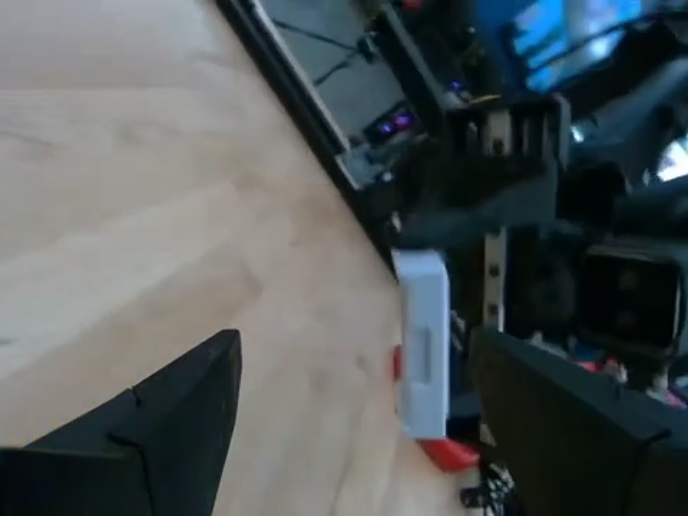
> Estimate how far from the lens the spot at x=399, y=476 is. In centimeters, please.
approximately 40.0 centimeters
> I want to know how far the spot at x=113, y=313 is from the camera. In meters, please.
approximately 0.239 meters
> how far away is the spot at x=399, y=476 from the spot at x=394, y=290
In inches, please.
approximately 10.1 inches
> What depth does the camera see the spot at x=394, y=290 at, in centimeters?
approximately 61.0 centimeters
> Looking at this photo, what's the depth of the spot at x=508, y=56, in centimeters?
approximately 104.9 centimeters
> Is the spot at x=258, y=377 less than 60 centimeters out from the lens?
yes
